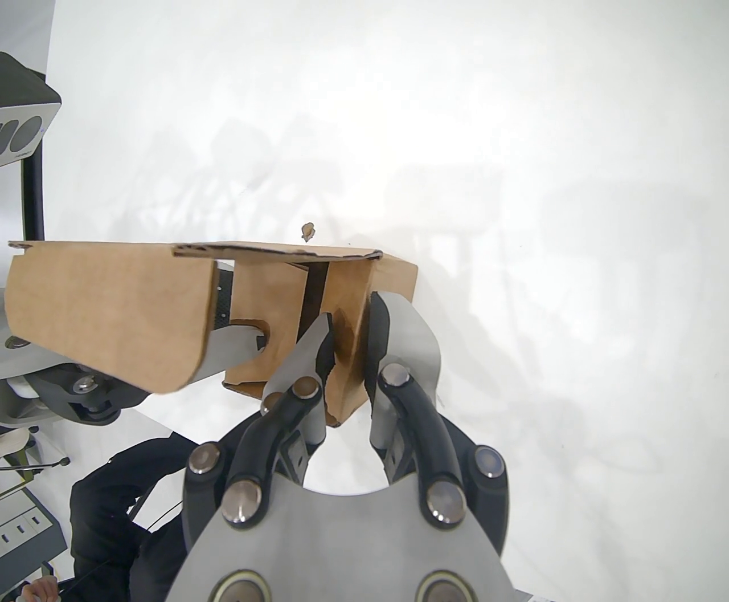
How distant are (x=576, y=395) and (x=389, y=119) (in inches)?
8.38

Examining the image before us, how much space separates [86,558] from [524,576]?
40.65 inches

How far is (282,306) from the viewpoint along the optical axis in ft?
0.505

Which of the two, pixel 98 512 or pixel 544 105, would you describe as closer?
pixel 544 105

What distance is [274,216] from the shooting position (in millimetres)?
220

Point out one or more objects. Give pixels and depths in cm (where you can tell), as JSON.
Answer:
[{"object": "small cardboard crumb", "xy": [308, 231], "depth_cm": 21.3}, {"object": "wide loose panel", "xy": [108, 301]}]

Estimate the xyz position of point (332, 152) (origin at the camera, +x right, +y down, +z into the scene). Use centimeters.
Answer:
(-2.0, -10.6, 19.6)

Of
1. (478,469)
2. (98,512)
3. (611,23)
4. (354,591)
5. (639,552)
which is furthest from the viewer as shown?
(98,512)

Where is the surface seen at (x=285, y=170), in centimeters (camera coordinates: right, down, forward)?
(-5.8, -10.0, 21.1)

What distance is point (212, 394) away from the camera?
277 millimetres

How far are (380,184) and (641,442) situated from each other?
0.231m

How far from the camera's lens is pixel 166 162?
0.247 metres

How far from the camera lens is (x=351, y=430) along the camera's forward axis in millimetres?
228

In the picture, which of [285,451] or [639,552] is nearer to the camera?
[285,451]

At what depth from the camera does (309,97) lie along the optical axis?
0.194 metres

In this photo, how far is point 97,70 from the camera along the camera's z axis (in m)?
0.255

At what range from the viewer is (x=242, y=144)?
0.717 ft

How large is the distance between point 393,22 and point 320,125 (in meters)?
0.079
